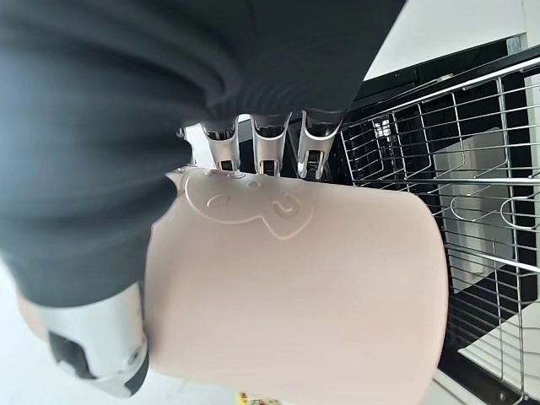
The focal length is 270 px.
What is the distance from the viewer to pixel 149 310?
98mm

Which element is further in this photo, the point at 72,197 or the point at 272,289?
the point at 272,289

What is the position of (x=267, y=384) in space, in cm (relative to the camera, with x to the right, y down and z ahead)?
(0.4, 6.3, 10.0)

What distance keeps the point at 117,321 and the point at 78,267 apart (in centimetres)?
2.3

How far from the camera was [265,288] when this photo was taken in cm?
9.4

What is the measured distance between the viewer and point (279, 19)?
5.3 cm

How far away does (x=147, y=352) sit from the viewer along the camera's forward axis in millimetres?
100

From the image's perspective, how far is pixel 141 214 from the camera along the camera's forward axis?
0.220 feet

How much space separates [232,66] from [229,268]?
0.210 ft

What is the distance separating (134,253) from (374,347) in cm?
8.0

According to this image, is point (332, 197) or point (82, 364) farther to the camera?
point (332, 197)

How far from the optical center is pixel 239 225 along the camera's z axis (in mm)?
101

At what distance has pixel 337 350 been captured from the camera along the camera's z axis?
0.298 feet

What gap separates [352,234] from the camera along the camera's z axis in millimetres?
98

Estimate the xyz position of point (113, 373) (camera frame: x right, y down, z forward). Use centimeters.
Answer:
(-4.5, 5.0, 8.4)

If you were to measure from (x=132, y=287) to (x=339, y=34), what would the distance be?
86mm

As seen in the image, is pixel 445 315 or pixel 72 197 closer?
pixel 72 197

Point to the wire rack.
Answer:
(456,169)
